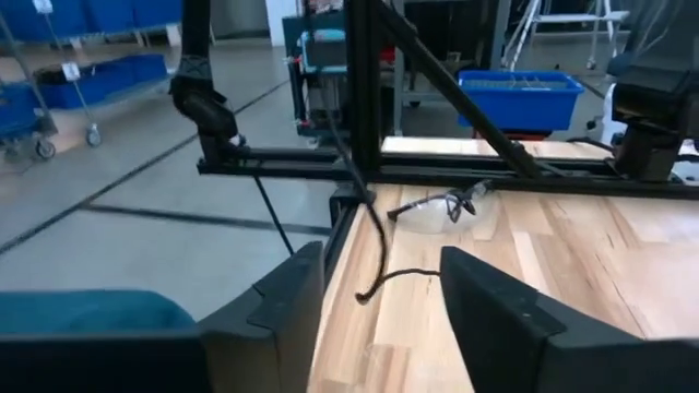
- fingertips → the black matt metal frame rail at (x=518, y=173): 0.419 m
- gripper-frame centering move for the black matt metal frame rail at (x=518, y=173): 0.210 m to the right; 0.076 m down
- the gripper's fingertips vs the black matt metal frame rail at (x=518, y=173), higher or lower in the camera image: lower
